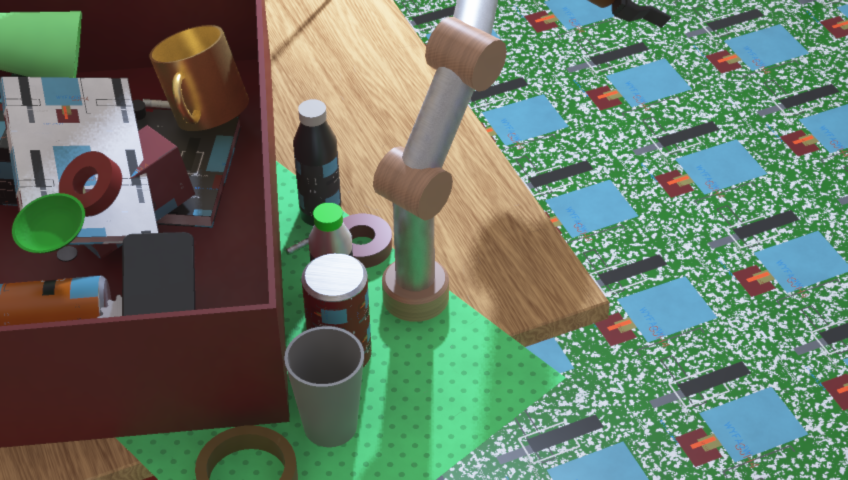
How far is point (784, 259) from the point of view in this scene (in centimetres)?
261.7

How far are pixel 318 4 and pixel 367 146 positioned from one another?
0.976 feet

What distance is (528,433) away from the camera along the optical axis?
2.362 m

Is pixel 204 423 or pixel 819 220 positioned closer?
pixel 204 423

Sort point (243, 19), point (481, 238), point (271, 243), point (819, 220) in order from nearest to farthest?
1. point (271, 243)
2. point (481, 238)
3. point (243, 19)
4. point (819, 220)

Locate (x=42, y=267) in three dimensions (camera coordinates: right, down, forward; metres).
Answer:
(-0.425, 0.031, 1.732)

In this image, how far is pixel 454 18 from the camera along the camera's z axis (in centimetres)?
154.1

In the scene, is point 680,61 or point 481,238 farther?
point 680,61

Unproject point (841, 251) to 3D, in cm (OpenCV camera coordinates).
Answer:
(70.6, 1.9, 262.9)

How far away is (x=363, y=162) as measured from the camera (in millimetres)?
1853

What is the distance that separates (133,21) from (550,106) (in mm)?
1147

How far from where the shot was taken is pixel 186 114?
1.781m

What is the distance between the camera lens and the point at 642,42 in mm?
3044

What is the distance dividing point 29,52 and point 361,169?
1.328 feet

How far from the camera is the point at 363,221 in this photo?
5.754 ft

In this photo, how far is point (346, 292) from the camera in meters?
1.534

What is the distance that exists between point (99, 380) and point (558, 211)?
4.389 ft

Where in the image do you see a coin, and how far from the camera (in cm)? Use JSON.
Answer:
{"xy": [67, 254], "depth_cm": 174.3}
